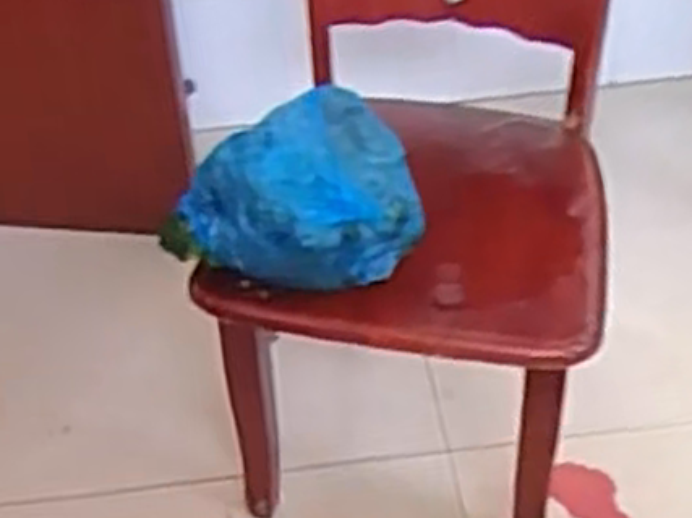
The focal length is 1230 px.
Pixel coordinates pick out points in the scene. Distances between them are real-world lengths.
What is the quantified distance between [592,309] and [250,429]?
1.843 ft

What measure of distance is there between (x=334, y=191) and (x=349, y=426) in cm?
61.2

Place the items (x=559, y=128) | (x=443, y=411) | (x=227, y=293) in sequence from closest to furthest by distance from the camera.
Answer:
1. (x=227, y=293)
2. (x=559, y=128)
3. (x=443, y=411)

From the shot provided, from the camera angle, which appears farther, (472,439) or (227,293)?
(472,439)

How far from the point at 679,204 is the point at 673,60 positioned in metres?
0.444

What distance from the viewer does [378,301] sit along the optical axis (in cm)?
129.6

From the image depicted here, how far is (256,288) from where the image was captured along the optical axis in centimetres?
132.5

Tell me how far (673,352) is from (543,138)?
1.588 feet

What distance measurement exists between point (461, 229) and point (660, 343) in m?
0.603

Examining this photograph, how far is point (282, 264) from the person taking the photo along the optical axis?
50.14 inches

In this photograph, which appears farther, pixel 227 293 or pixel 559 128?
pixel 559 128

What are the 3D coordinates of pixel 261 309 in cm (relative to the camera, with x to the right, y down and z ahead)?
(-9.1, 5.5, 133.6)

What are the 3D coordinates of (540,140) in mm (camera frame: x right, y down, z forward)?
(242, -149, 1539)

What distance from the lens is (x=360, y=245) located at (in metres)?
1.242

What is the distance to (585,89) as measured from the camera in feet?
5.124

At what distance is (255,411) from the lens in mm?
1695

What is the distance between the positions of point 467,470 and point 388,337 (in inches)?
21.69

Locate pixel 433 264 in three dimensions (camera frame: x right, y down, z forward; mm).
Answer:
(96, 6, 1366)

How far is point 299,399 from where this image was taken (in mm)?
1767

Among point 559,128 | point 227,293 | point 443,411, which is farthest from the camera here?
point 443,411

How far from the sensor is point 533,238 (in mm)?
1380

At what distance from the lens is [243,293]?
4.417 feet
